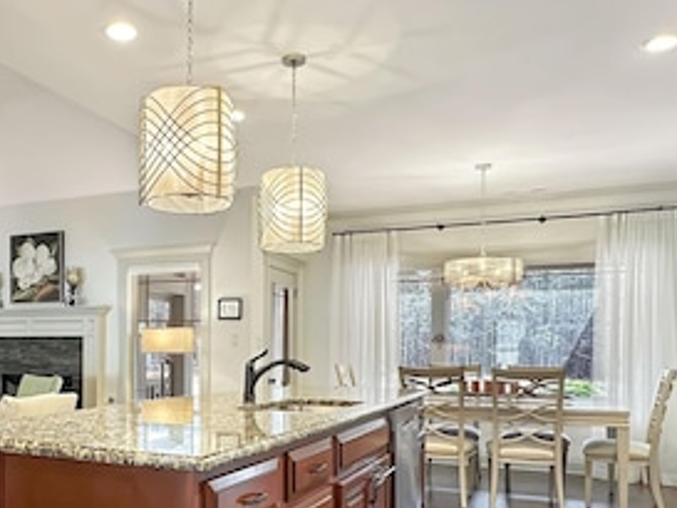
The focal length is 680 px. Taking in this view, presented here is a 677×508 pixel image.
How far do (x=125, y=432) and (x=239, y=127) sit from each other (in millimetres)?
3584

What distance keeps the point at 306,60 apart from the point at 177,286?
3.50 m

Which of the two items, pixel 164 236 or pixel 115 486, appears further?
pixel 164 236

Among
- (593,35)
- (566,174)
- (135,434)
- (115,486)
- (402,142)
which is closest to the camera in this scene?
(115,486)

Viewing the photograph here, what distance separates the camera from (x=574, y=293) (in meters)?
7.00

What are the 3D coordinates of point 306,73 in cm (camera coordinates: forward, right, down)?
(416, -23, -101)

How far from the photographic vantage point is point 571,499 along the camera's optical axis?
5616 millimetres

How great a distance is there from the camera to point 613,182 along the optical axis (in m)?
6.68

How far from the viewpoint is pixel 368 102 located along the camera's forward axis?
461 centimetres

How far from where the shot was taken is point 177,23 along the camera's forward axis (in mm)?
3585

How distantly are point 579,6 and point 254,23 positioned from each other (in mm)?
1491

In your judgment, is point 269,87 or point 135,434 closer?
point 135,434

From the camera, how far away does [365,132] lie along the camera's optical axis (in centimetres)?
512

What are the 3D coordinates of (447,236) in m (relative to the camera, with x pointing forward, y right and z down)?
(7.21, 1.01, -0.11)

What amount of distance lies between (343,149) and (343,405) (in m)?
2.75

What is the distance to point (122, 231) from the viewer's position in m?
6.76

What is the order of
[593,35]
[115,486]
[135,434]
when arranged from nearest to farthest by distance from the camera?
[115,486]
[135,434]
[593,35]

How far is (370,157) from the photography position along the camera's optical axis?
5.65 meters

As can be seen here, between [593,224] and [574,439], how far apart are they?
6.53 feet

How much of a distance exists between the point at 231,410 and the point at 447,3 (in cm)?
212

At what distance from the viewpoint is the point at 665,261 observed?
6584mm

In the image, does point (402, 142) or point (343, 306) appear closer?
point (402, 142)

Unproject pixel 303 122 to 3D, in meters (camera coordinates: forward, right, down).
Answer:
(4.95, -0.29, -0.88)
